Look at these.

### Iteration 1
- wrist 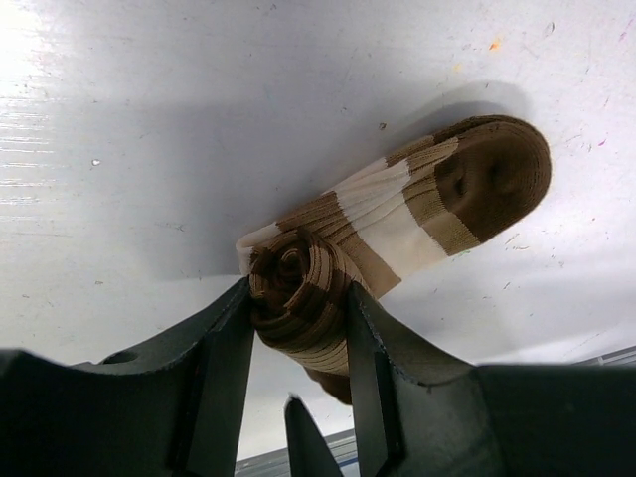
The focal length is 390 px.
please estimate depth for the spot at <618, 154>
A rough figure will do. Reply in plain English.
The depth of the spot at <618, 154> is 193 mm.
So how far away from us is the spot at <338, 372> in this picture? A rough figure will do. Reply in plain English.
From where the picture was taken, the spot at <338, 372> is about 159 mm away.
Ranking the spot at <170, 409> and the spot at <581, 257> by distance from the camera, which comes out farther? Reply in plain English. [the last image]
When the spot at <170, 409> and the spot at <581, 257> are compared by camera distance, the farther is the spot at <581, 257>.
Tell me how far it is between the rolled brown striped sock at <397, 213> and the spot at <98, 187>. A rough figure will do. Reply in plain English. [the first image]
A straight line from the rolled brown striped sock at <397, 213> to the spot at <98, 187> would be 105 mm long.

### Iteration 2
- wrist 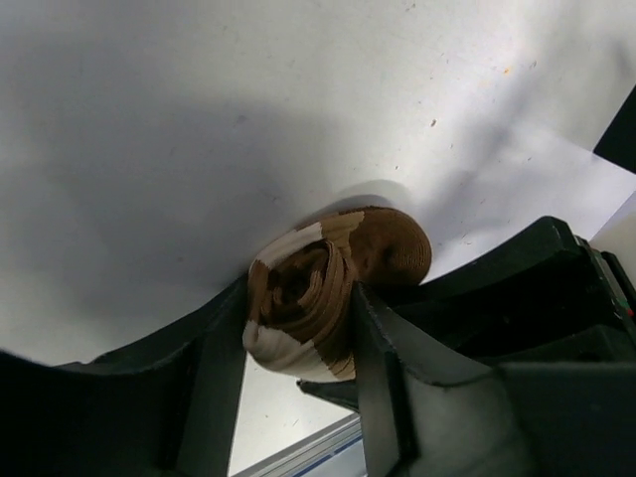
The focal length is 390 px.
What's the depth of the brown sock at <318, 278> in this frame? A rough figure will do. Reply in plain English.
Seen from the camera, the brown sock at <318, 278> lies at a depth of 137 mm.
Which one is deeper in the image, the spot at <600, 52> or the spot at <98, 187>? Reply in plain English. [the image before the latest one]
As for the spot at <98, 187> and the spot at <600, 52>, the farther away is the spot at <600, 52>.
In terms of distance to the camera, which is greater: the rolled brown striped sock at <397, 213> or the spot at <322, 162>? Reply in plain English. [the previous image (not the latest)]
Out of the rolled brown striped sock at <397, 213> and the spot at <322, 162>, the one further from the camera is the rolled brown striped sock at <397, 213>.

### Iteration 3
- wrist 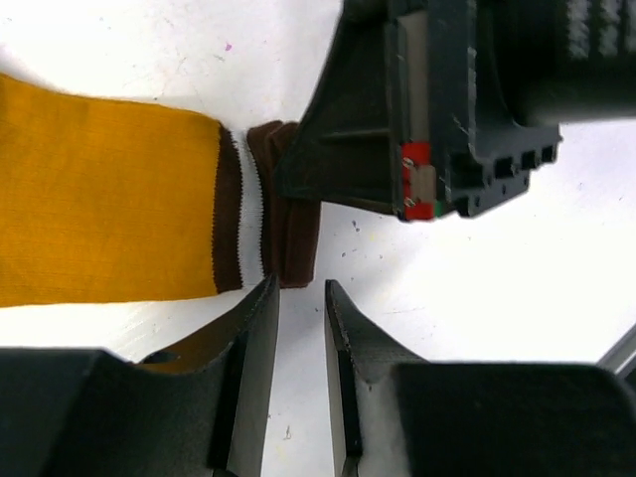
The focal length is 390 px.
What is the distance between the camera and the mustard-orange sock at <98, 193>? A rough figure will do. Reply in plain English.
The camera depth at the mustard-orange sock at <98, 193> is 155 mm.
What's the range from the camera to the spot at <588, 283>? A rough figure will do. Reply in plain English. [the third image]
The camera depth at the spot at <588, 283> is 267 mm.

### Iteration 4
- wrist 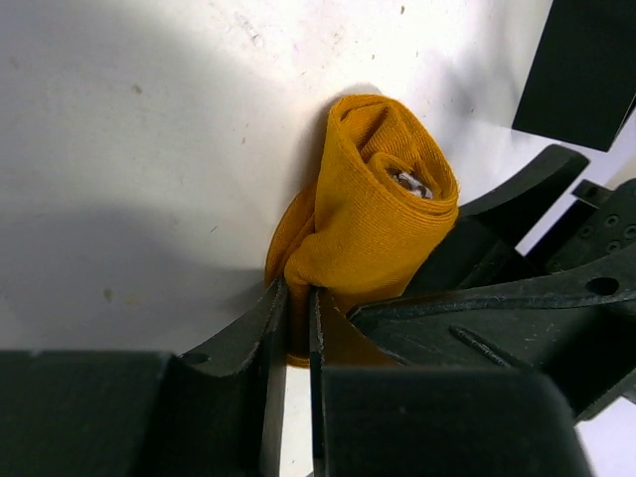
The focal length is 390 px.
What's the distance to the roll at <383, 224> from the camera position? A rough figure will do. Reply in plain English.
The photo places the roll at <383, 224> at a depth of 120 mm.
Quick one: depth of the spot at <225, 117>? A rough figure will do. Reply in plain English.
The camera's distance to the spot at <225, 117> comes out to 105 mm.
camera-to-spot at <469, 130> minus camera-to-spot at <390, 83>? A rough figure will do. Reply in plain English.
The range offset of the spot at <469, 130> beyond the spot at <390, 83> is 100 mm.
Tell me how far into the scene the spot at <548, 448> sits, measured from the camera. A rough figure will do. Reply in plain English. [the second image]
The photo places the spot at <548, 448> at a depth of 29 mm.
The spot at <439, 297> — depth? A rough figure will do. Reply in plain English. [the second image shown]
The photo places the spot at <439, 297> at a depth of 166 mm.
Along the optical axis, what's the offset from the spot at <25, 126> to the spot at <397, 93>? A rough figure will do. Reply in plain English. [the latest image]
The difference in camera distance, the spot at <397, 93> minus the spot at <25, 126>, is 98 mm.
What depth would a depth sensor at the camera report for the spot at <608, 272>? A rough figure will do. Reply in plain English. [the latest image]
From where the picture was taken, the spot at <608, 272> is about 122 mm away.
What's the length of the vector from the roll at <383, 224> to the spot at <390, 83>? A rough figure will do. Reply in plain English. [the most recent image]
The 3D distance between the roll at <383, 224> and the spot at <390, 83> comes to 75 mm.
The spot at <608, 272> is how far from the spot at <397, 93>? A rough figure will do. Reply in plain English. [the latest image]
Straight-line distance, the spot at <397, 93> to the spot at <608, 272>: 106 mm.
